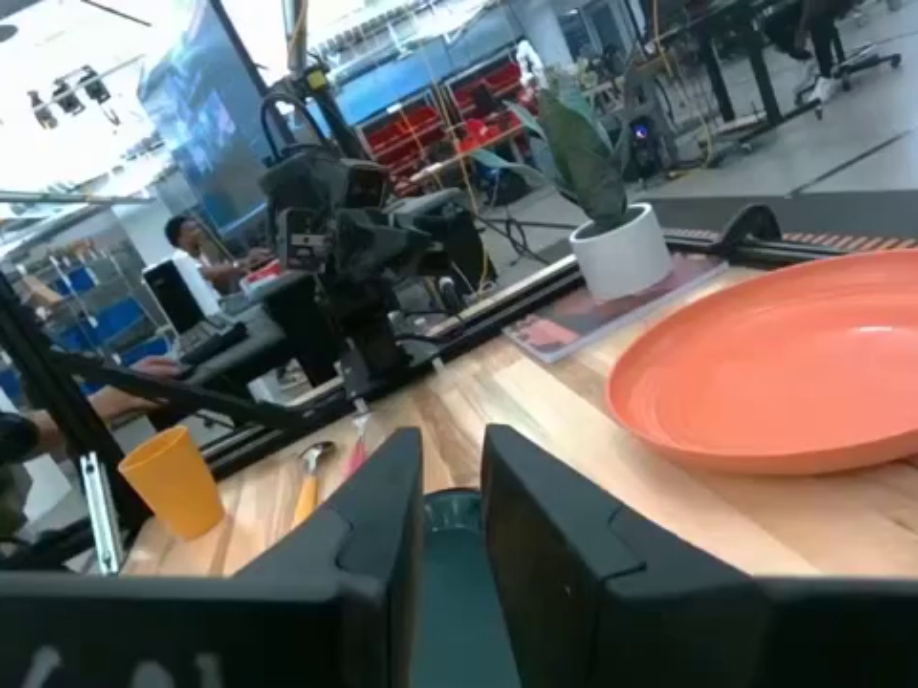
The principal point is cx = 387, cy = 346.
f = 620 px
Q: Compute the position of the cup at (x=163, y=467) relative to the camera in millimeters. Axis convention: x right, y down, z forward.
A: [-222, 111, 595]
